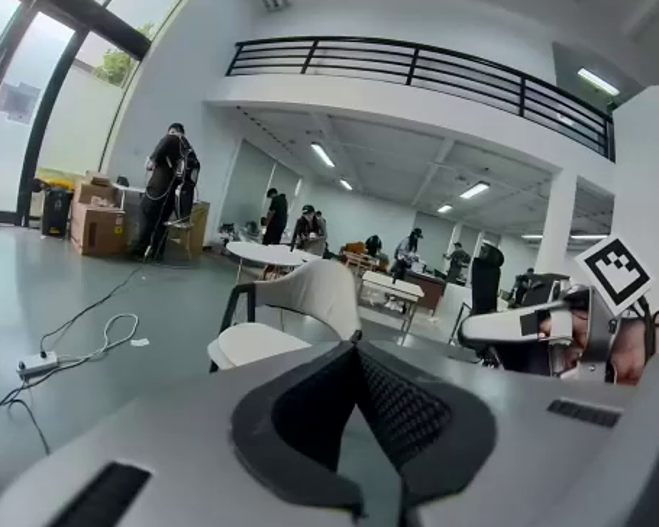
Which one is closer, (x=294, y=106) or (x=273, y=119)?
(x=294, y=106)

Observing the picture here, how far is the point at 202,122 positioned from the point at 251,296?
3.73 metres

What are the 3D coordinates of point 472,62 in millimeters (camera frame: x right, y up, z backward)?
(1846, 2606, -1800)

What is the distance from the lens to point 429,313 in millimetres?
4084

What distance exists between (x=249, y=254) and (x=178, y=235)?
117.46 inches

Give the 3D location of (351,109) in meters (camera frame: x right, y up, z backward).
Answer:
(0.232, 1.846, -2.232)

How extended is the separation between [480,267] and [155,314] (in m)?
2.48

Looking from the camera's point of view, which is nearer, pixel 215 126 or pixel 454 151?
pixel 454 151

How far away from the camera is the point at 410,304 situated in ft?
8.73

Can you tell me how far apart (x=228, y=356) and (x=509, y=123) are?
3.15 meters

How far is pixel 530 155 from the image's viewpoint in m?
1.68

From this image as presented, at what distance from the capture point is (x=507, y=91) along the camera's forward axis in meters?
1.75

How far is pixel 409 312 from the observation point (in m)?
2.61

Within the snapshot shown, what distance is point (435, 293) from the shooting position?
397.5 centimetres

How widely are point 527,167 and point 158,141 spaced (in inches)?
214.80

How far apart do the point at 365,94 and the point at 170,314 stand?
2989 mm

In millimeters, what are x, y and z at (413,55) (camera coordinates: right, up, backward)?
(1068, 2745, -2013)

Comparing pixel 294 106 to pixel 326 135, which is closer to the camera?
pixel 294 106

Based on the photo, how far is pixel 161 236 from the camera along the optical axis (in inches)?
87.48

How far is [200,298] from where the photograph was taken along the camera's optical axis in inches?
78.94

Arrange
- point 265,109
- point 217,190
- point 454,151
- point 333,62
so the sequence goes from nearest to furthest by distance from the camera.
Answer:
point 333,62, point 454,151, point 265,109, point 217,190

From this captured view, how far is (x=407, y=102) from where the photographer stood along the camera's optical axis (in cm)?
200.5

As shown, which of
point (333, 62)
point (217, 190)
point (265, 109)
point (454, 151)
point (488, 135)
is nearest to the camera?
point (488, 135)
